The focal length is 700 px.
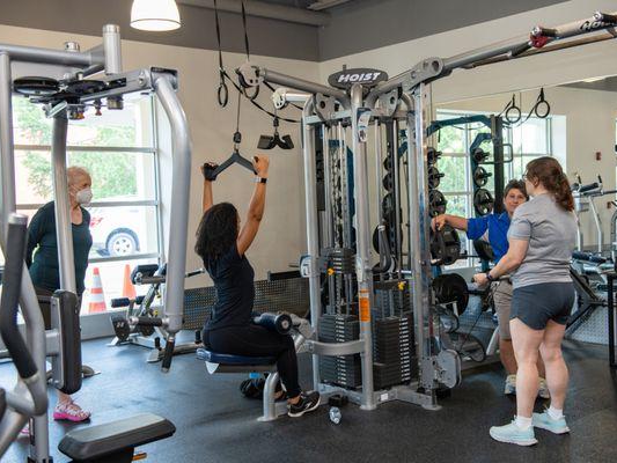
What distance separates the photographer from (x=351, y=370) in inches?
177

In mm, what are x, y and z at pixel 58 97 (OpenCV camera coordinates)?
(-860, -460, 2424)

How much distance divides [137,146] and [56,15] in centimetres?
154

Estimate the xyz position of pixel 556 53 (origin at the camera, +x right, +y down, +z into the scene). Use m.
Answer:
(2.23, -1.60, 6.27)

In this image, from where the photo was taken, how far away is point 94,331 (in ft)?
23.6

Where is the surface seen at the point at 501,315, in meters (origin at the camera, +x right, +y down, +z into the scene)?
(1.25, 0.54, 4.50)

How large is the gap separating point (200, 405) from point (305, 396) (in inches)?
31.7

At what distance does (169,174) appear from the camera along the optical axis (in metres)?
7.58

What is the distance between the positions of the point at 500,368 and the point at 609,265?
1.57 meters

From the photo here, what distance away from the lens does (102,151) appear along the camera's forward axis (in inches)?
292

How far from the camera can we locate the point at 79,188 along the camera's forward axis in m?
4.03

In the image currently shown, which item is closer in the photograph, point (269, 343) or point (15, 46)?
point (15, 46)

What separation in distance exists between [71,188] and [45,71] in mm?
1711

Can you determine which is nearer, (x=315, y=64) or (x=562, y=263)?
(x=562, y=263)

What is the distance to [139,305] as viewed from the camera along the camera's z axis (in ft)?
21.3

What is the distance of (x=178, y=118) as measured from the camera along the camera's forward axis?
2090 mm

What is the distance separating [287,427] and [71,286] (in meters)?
1.92

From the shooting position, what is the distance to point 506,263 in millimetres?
3567

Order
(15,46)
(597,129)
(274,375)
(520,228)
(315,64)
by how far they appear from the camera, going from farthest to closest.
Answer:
(315,64)
(597,129)
(274,375)
(520,228)
(15,46)

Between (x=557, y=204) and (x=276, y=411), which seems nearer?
(x=557, y=204)

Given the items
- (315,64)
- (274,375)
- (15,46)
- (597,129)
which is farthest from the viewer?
(315,64)

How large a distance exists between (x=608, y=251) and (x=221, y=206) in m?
3.73

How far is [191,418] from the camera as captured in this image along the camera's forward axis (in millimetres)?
4352
